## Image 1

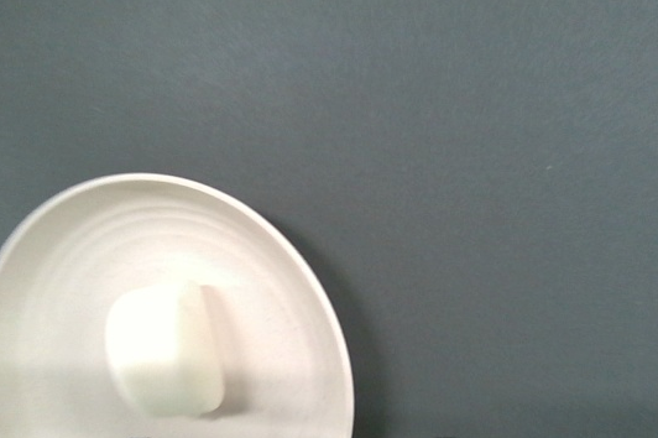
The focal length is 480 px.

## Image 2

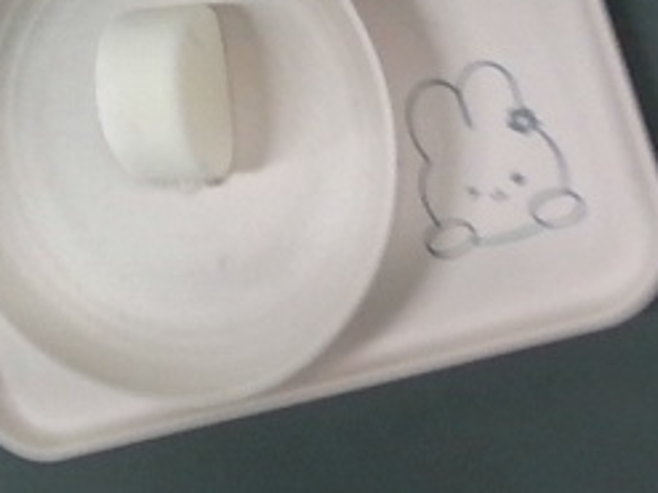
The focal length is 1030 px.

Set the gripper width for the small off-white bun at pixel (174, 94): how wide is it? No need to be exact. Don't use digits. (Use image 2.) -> Two inches.
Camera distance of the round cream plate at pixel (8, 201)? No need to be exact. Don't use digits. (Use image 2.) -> Sixteen inches.
